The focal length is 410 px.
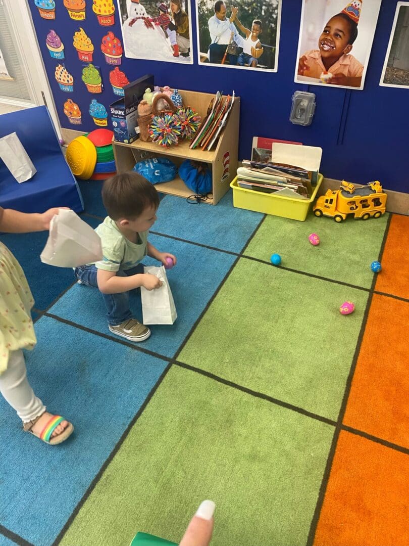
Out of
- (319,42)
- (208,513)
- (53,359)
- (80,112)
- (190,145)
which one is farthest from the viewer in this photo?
(80,112)

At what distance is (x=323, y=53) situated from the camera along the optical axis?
6.37 feet

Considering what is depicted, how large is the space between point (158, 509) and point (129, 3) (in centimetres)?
242

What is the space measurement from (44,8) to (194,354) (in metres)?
2.37

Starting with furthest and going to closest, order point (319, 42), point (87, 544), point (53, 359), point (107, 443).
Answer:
1. point (319, 42)
2. point (53, 359)
3. point (107, 443)
4. point (87, 544)

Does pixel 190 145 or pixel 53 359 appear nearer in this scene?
pixel 53 359

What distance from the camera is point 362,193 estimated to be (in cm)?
216

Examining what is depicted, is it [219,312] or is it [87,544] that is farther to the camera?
[219,312]

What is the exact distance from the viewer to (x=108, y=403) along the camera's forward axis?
139 cm

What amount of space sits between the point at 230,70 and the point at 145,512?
2.09 m

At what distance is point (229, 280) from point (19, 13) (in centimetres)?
228

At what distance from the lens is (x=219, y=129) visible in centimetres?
222

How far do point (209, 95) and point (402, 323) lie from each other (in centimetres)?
160

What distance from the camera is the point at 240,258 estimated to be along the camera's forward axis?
6.48ft

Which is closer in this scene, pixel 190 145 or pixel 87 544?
pixel 87 544

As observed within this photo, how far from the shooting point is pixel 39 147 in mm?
2346

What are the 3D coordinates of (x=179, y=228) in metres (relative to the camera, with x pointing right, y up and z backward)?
(-0.14, 0.24, -2.19)

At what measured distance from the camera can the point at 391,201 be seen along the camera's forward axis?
7.27 ft

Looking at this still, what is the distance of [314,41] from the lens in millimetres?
1928

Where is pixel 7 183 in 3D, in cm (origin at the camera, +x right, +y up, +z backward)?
(-107, 49, -220)

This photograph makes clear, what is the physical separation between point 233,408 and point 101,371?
0.50m

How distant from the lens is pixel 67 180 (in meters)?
2.24

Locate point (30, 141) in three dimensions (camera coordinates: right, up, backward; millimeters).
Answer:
(-989, 748, -2305)
